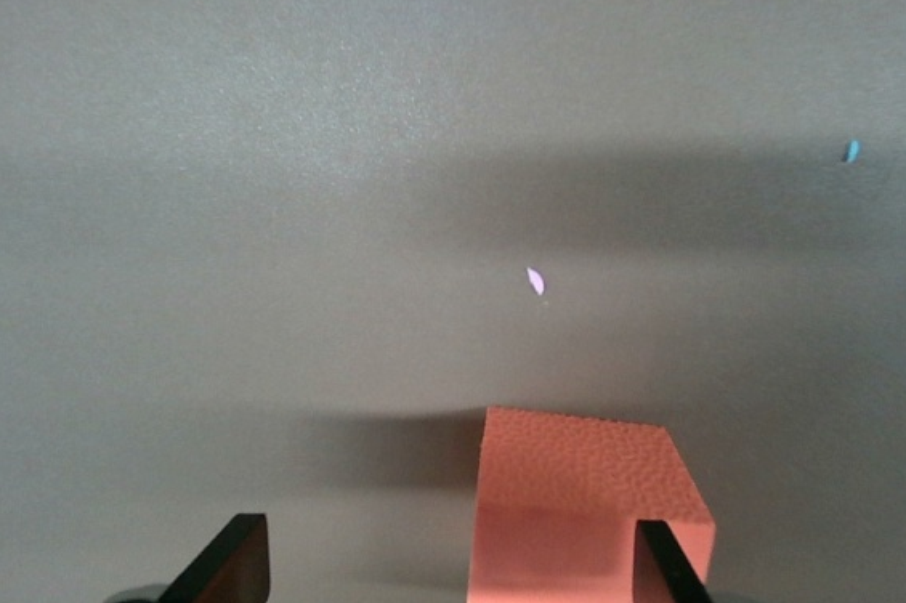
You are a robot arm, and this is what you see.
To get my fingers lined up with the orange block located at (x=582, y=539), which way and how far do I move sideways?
3.3 centimetres to the right, roughly.
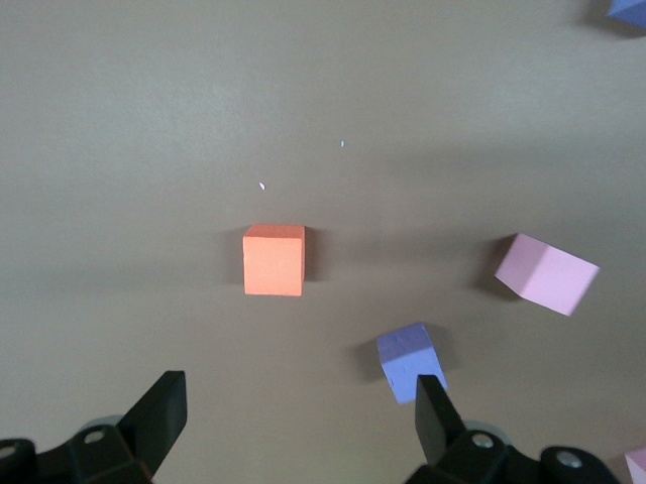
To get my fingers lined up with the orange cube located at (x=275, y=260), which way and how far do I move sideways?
4.3 centimetres to the left, roughly.
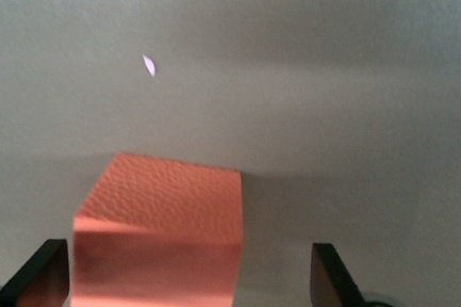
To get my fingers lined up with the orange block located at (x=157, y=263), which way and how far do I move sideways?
1.0 centimetres to the left, roughly.
